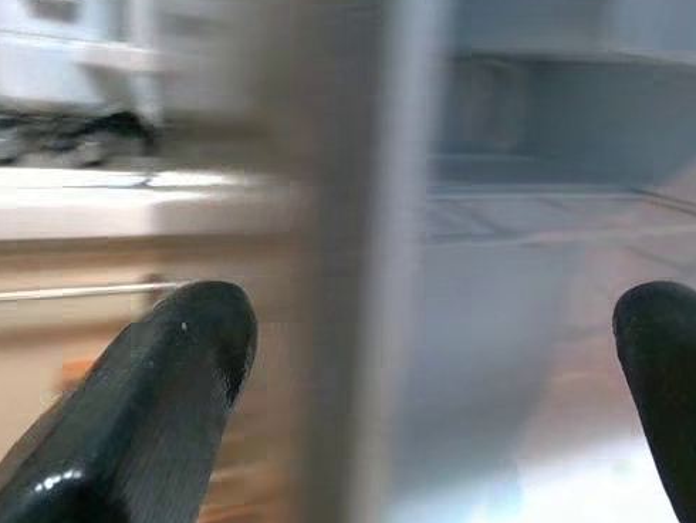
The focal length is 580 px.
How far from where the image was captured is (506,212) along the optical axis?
0.38 meters

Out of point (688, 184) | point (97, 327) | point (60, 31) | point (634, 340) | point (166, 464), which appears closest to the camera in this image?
point (166, 464)

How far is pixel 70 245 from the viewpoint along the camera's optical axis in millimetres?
539

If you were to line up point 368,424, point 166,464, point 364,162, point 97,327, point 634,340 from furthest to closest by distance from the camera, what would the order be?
point 97,327 → point 368,424 → point 364,162 → point 634,340 → point 166,464

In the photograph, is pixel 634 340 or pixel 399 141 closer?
pixel 634 340

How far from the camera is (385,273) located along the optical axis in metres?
0.16

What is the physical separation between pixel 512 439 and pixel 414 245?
318 millimetres

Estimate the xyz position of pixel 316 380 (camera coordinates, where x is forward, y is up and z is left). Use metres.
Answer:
(0.172, -0.035, 0.009)

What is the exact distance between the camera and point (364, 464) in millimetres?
185

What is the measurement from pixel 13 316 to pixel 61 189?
0.402ft

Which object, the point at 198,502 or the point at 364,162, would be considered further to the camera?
the point at 364,162

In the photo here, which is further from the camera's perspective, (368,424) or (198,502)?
(368,424)

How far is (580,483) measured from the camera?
0.39 m

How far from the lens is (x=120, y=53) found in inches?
29.91

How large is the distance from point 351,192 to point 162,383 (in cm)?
9.1

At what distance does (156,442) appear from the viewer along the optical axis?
0.07 metres

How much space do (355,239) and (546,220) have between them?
0.24m

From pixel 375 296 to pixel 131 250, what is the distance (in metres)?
0.45

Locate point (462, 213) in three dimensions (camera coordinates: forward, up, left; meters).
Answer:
(0.369, 0.030, -0.074)

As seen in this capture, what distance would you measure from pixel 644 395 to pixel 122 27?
89.1 centimetres

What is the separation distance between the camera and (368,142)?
0.15 meters

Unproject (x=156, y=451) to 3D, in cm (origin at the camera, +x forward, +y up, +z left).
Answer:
(6.7, -2.1, 2.1)

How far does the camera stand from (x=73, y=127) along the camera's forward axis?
0.80 meters
